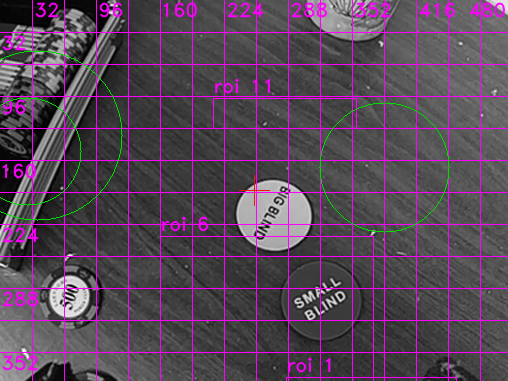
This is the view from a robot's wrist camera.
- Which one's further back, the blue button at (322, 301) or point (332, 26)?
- point (332, 26)
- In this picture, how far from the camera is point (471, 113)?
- 0.320 m
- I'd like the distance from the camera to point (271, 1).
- 0.355 m
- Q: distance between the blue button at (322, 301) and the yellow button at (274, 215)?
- 0.062 m
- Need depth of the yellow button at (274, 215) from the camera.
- 0.269 m
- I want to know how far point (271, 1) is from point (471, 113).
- 0.200 m
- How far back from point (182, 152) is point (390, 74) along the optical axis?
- 0.043 m
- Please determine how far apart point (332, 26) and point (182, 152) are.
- 0.166 m
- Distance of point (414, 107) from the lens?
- 0.316 m
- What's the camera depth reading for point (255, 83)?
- 0.315 m
